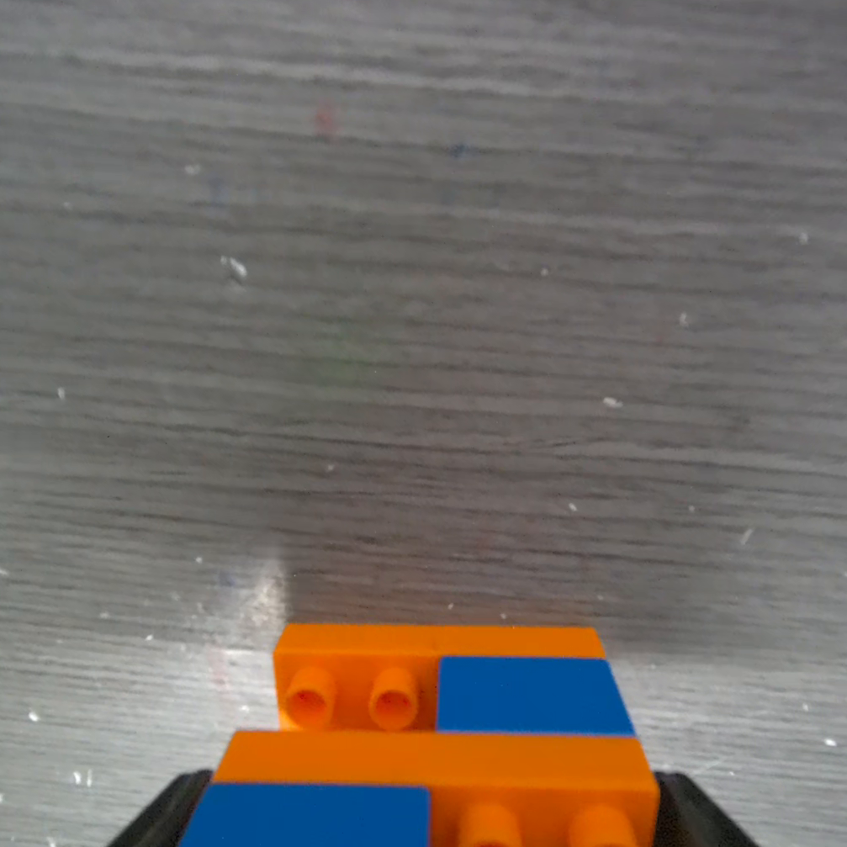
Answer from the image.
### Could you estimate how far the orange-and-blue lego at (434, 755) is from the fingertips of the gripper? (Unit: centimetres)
Something like 1.8 centimetres.

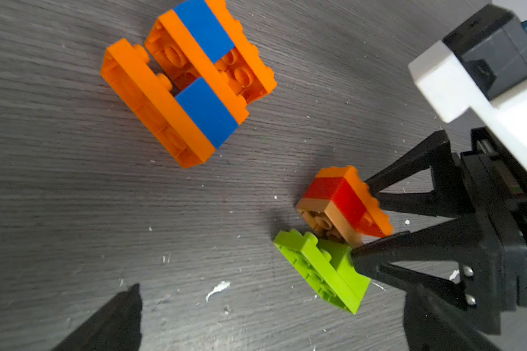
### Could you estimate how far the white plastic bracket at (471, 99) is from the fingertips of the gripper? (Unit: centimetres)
Something like 12.4 centimetres.

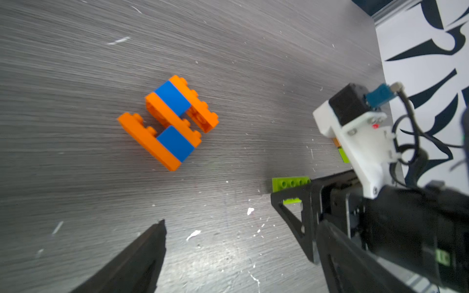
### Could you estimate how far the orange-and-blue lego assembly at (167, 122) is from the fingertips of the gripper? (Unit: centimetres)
Something like 11.9 centimetres.

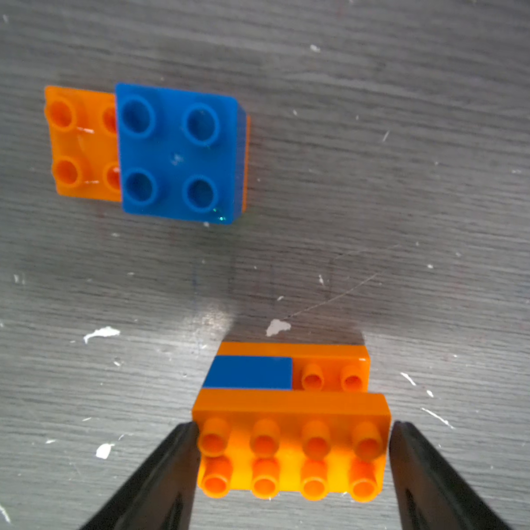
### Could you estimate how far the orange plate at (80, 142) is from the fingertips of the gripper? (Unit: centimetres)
Something like 11.5 centimetres.

